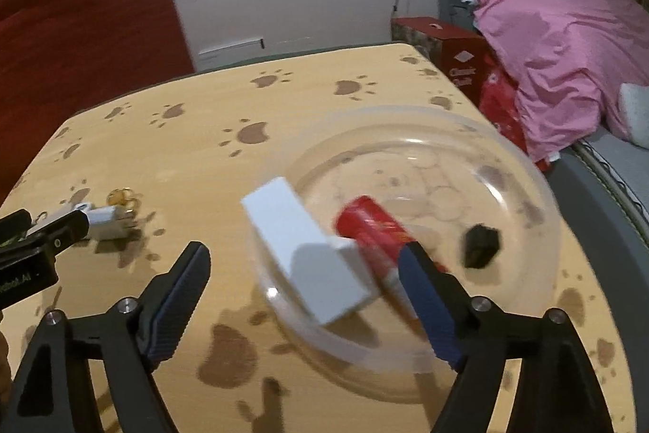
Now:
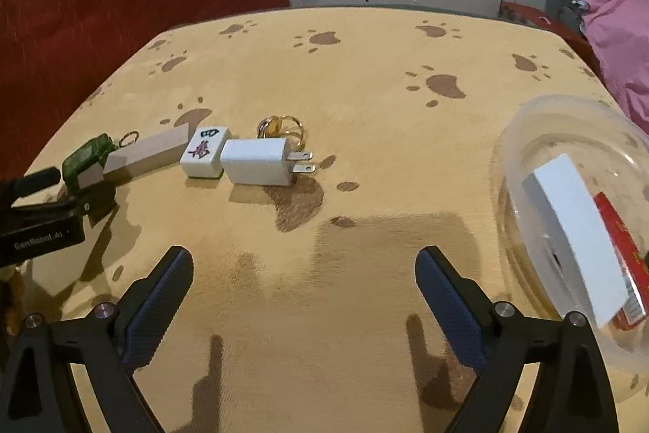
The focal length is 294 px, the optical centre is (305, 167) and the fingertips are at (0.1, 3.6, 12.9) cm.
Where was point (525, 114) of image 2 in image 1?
[304, 140]
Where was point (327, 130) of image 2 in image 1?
[155, 192]
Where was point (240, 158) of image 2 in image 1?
[96, 223]
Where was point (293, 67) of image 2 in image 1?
[145, 143]
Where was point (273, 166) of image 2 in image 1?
[113, 225]
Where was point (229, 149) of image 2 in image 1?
[90, 217]
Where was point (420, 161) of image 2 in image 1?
[210, 204]
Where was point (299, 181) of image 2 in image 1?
[133, 233]
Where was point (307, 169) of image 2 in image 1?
[134, 224]
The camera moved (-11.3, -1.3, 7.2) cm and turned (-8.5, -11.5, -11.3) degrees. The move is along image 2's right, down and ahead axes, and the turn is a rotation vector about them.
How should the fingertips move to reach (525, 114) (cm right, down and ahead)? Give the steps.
Match in image 1: (304, 140)
Lens distortion: too large to triangulate
Depth ≈ 16.5 cm
Right of the camera ≈ 15.8 cm
Down from the camera ≈ -3.8 cm
Offset = (right, down, depth) − fingertips = (15.8, -3.8, 16.5) − (0.1, 3.6, 12.9) = (15.7, -7.4, 3.6) cm
If I closed now, would that point be between the fingertips? no
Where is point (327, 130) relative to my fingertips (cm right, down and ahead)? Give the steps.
Match in image 1: (155, 192)
Lens distortion: too large to triangulate
Depth ≈ 22.6 cm
Right of the camera = (x − centre x) × depth / focal length = (327 − 305) × 22.6 / 294 = 1.7 cm
Down from the camera = (y − centre y) × depth / focal length = (130 − 167) × 22.6 / 294 = -2.8 cm
Offset = (right, down, depth) − fingertips = (1.7, -2.8, 22.6) − (0.1, 3.6, 12.9) = (1.6, -6.4, 9.7) cm
If I closed now, would that point be between the fingertips? no
